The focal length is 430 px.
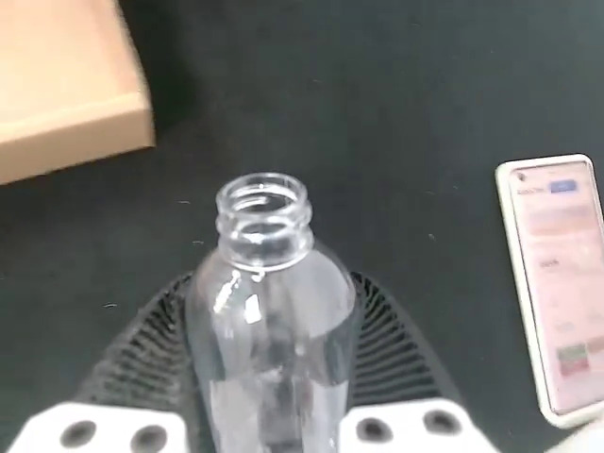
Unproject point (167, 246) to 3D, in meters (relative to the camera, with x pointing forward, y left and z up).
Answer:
(0.217, 0.065, -0.013)

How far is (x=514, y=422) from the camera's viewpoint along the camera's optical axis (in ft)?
0.825

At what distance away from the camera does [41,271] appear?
0.202m

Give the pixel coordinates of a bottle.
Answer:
[269,312]

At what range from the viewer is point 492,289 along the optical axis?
25.8 cm

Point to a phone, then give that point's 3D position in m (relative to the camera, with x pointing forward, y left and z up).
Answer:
(557, 284), at (0.266, -0.161, -0.040)

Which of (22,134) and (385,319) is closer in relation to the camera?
(385,319)

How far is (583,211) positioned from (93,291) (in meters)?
0.295

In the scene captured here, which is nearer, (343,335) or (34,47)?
(343,335)

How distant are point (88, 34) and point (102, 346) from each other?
15.4cm

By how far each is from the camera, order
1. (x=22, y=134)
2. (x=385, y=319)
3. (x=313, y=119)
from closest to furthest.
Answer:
(x=385, y=319) < (x=22, y=134) < (x=313, y=119)

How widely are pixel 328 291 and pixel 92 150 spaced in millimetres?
151

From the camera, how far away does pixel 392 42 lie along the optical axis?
25.8 cm

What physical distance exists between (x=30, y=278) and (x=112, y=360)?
141mm

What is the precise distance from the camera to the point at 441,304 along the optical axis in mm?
249

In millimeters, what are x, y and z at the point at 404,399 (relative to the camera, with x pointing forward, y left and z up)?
(84, -21, -35)

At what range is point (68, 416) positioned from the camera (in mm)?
77

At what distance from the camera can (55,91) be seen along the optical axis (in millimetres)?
208

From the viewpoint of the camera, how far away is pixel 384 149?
25.0 centimetres
